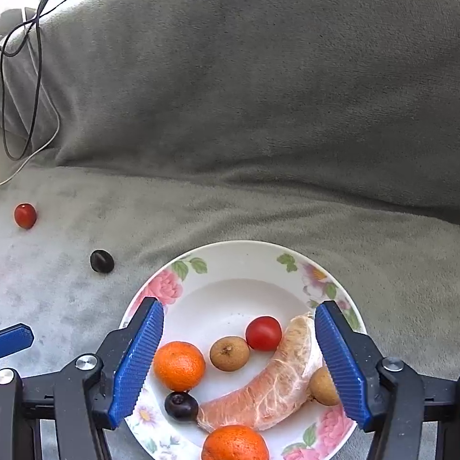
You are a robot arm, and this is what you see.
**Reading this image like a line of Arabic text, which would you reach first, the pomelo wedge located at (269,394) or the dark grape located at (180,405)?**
The pomelo wedge

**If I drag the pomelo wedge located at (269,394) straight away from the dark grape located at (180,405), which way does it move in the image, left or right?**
Right

